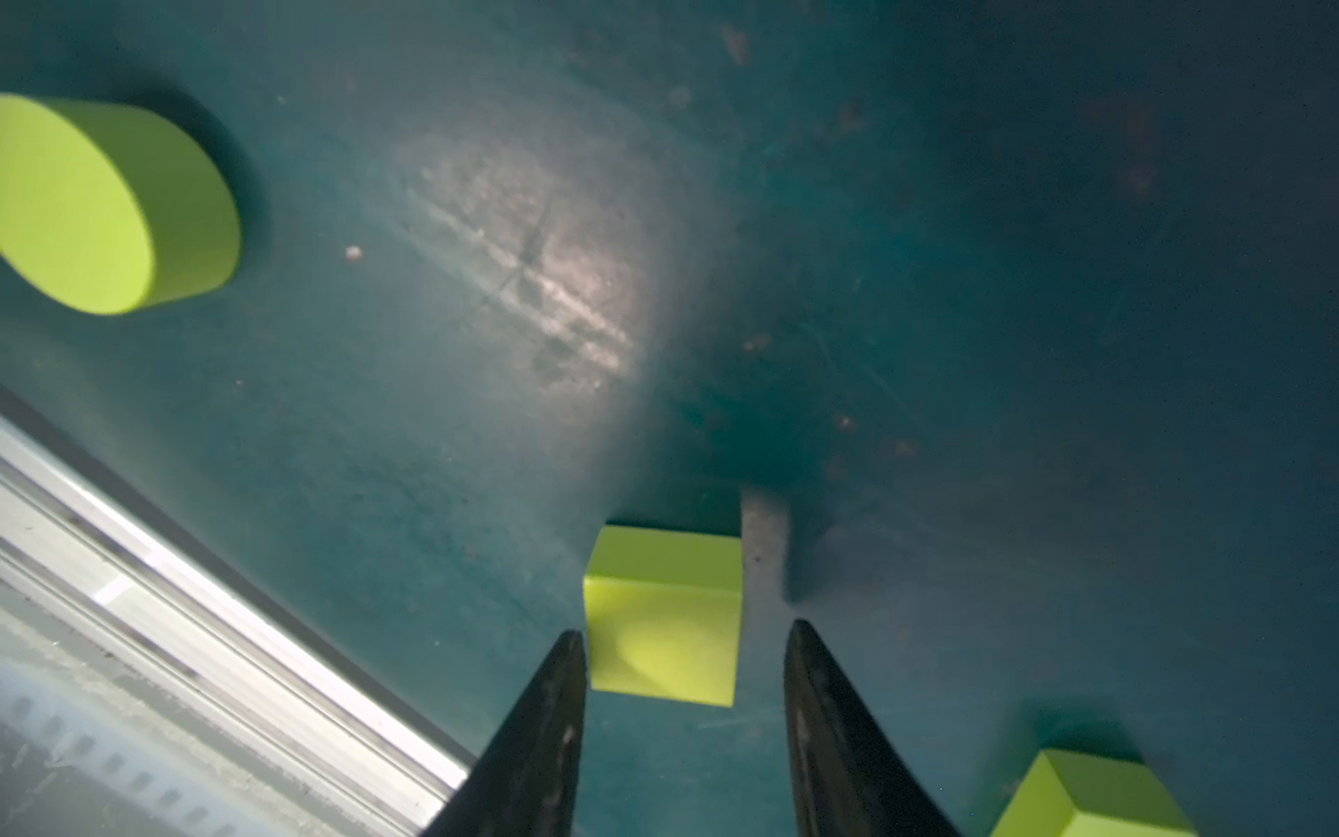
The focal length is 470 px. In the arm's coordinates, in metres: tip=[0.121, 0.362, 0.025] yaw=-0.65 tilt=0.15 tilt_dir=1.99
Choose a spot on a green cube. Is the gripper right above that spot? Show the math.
Green cube: pixel (663, 579)
Where the gripper would land: (668, 654)
Gap right in the picture ≈ 0.000 m
Gap up in the picture ≈ 0.019 m
Picture right, in the arm's axes = (cos(yaw), sin(yaw)) = (cos(-0.65), sin(-0.65)) = (0.796, -0.605)
Picture up, in the arm's axes = (-sin(yaw), cos(yaw)) = (0.605, 0.796)
Move = gap right × picture right + gap up × picture up = 0.000 × (0.796, -0.605) + 0.019 × (0.605, 0.796) = (0.011, 0.015) m
Target = tip + move = (0.121, 0.362) + (0.011, 0.015) = (0.132, 0.377) m
Length of the move = √(0.011² + 0.015²) = 0.019 m
Lined up (within 0.02 m)? 0.019 < 0.02, so yes
